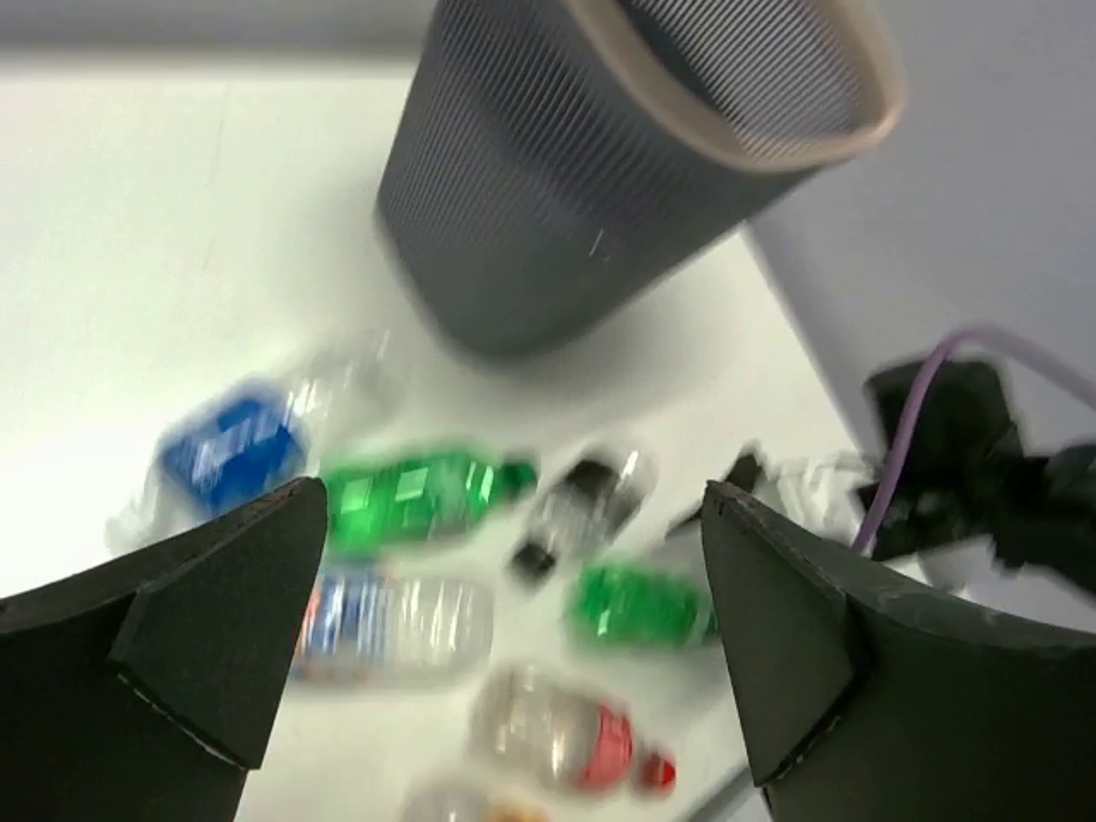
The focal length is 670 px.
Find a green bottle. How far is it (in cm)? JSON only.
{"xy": [413, 497], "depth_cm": 44.2}
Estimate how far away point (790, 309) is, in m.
0.784
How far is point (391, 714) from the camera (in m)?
0.442
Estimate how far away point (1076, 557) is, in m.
0.350
